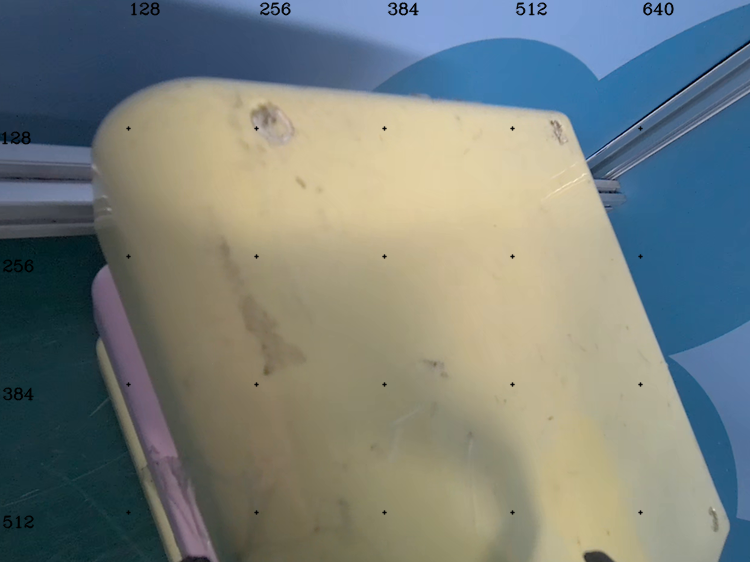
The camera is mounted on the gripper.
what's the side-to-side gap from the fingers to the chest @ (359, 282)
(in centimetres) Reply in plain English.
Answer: Estimate: 1.0 cm left.
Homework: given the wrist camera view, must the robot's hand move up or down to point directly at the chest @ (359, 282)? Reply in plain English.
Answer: Up from the camera's view.
